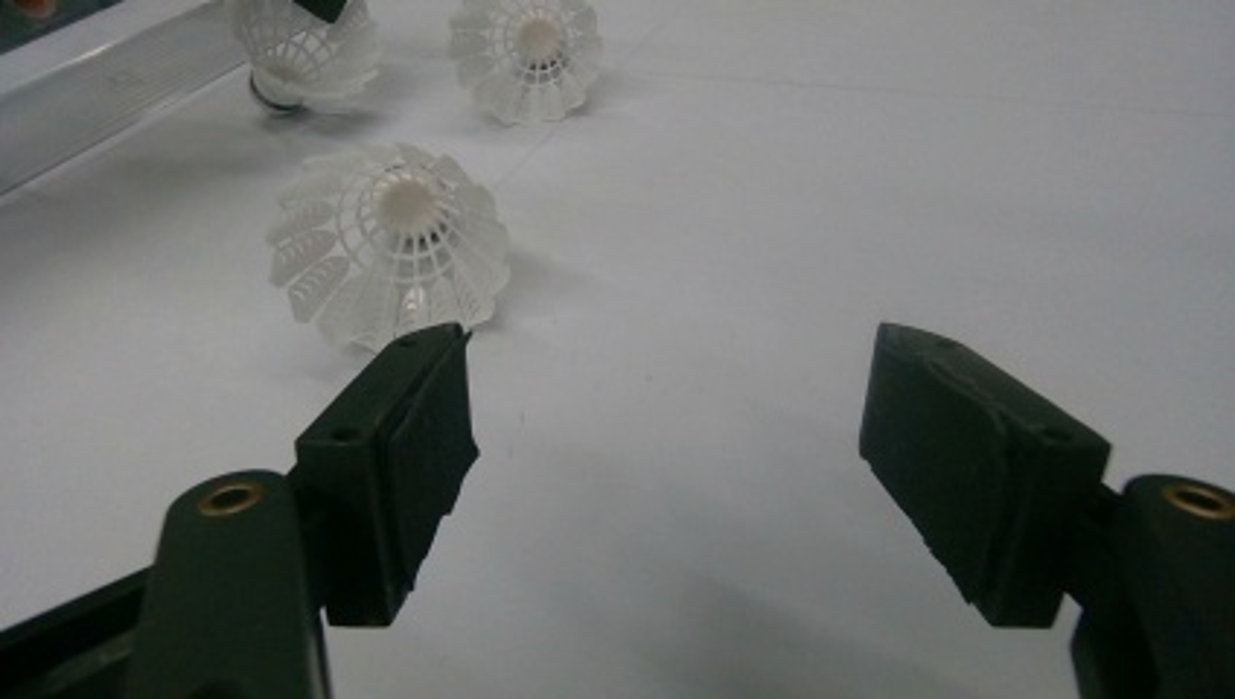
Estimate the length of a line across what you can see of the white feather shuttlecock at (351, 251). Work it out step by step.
Physical size: about 6.3 cm
Edges: (272, 269), (497, 219)
Size in pixels = sqrt((497 - 272)^2 + (269 - 219)^2) = 230 px
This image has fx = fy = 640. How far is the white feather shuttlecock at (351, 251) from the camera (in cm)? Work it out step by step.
Distance = focal length * physical size / size in pixels = 640 * 6.3 / 230 = 17.5 cm
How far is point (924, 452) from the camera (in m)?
0.084
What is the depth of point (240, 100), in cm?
35.0
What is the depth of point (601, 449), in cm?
15.7
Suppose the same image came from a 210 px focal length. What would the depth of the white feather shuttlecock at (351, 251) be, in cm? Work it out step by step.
Distance = focal length * physical size / size in pixels = 210 * 6.3 / 230 = 5.8 cm
